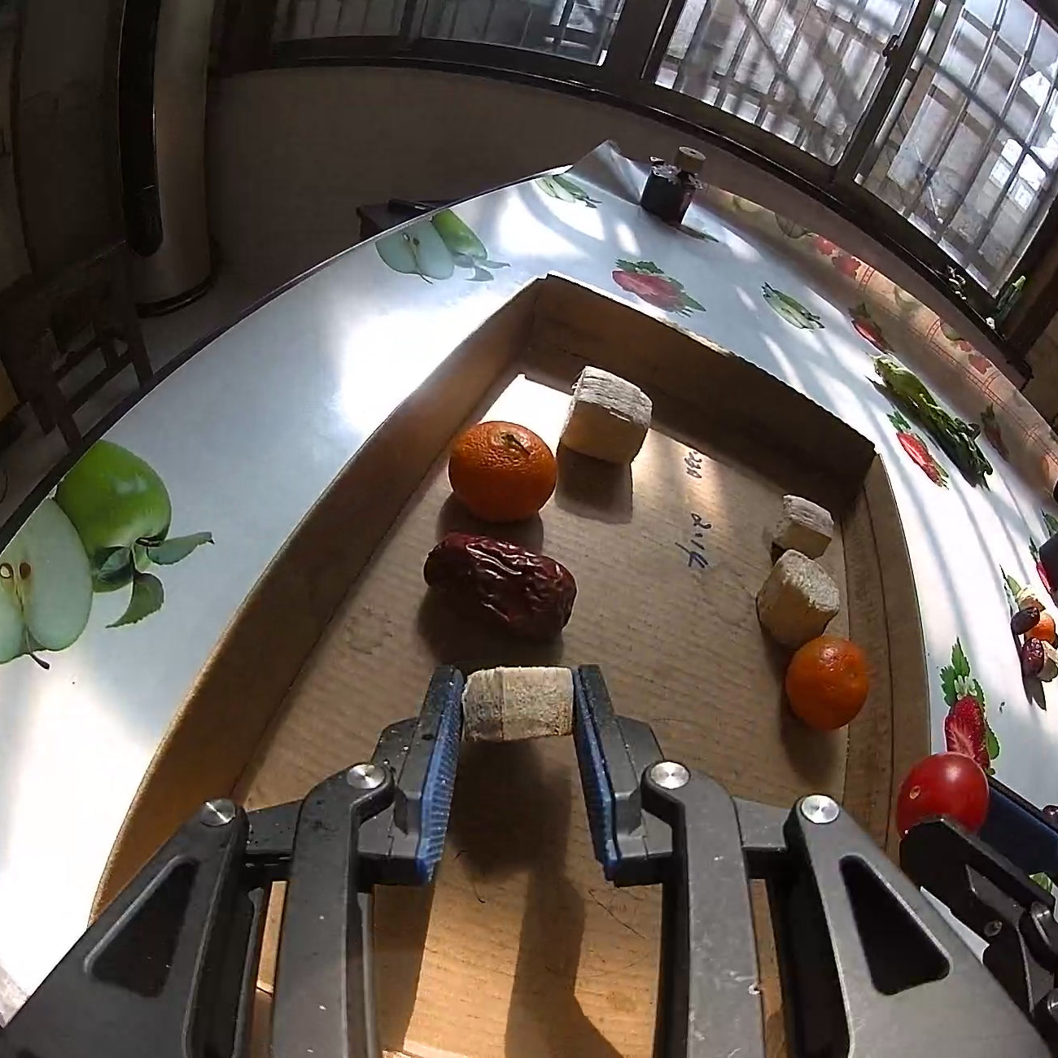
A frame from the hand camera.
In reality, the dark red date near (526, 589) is 20 mm wide.
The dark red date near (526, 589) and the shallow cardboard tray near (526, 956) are 103 mm apart.
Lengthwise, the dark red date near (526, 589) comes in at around 43 mm.
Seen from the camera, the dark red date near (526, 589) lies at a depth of 135 mm.
